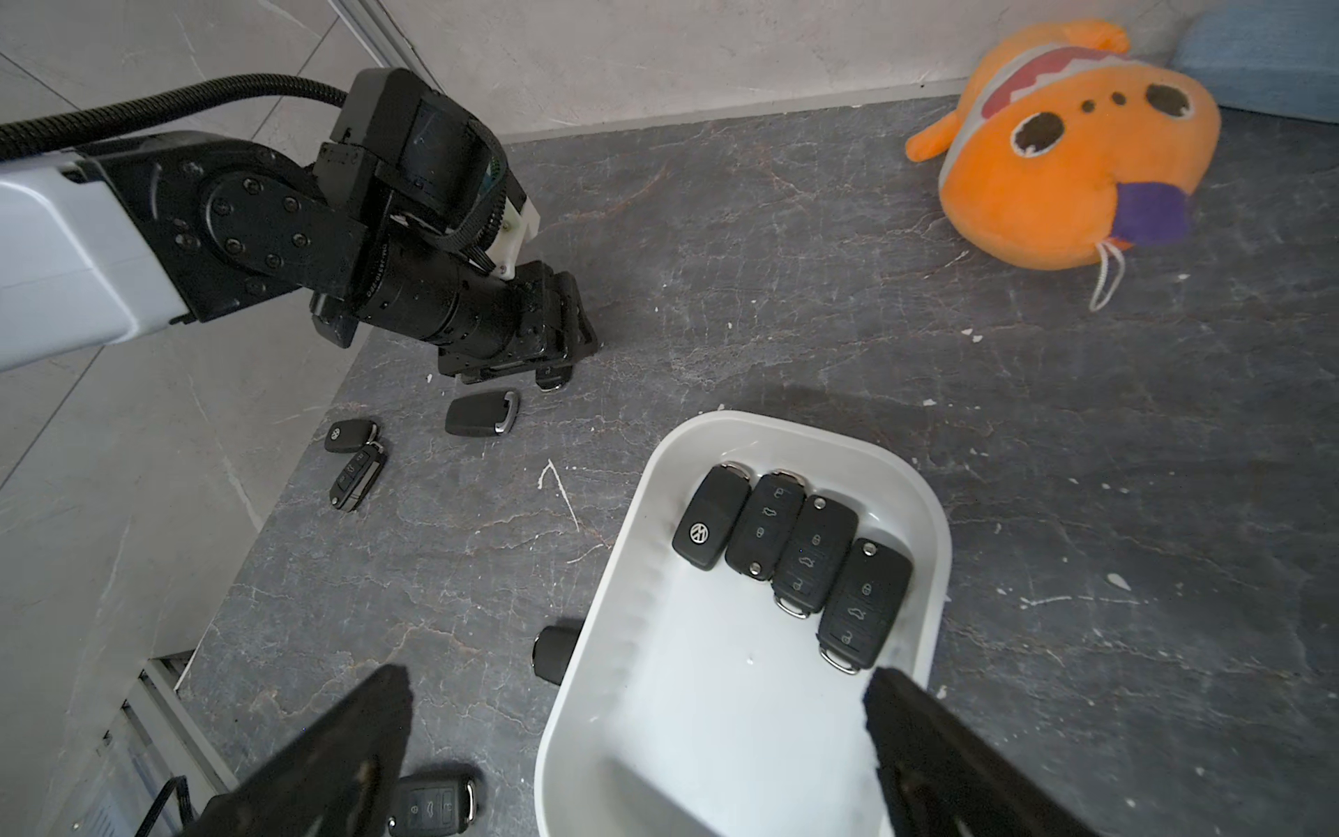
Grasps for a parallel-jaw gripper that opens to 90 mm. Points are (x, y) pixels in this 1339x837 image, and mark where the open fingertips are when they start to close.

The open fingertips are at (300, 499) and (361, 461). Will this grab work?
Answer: No

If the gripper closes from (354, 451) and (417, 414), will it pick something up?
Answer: No

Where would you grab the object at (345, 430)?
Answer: [[339, 518], [388, 439]]

